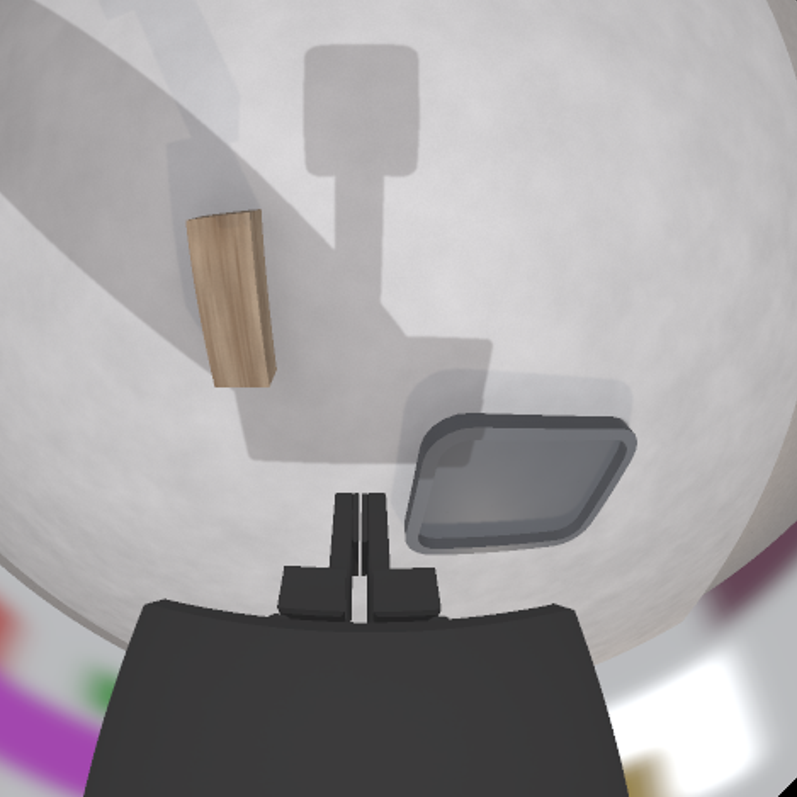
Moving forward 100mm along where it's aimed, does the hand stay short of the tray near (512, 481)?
no
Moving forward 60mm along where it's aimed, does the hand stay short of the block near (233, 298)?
no
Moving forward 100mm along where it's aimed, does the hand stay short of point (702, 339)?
no
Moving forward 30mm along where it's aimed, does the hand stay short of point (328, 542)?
yes
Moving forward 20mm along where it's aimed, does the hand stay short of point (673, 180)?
yes
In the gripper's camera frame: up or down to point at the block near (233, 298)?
up
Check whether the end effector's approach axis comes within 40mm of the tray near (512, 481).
no
